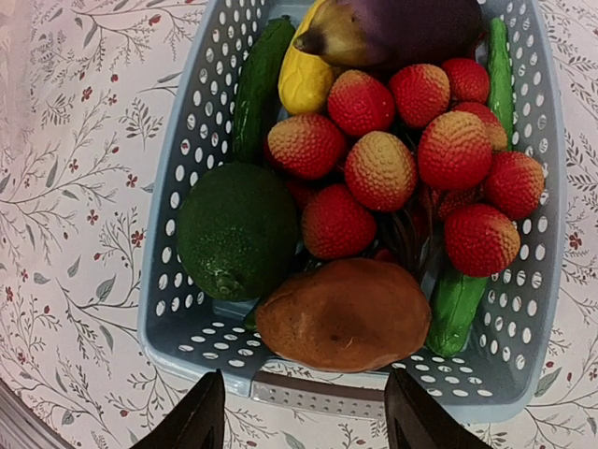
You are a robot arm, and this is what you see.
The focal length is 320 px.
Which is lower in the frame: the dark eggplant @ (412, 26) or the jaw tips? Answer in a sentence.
In the frame, the jaw tips appear lower than the dark eggplant @ (412, 26).
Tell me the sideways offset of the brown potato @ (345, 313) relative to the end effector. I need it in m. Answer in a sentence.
Measured sideways from the fingers, the position of the brown potato @ (345, 313) is 0.018 m to the right.
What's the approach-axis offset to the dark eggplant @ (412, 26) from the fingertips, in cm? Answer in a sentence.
Projected onto the approach axis, the distance from the fingertips to the dark eggplant @ (412, 26) comes to 11.2 cm.
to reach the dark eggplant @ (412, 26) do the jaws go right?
yes
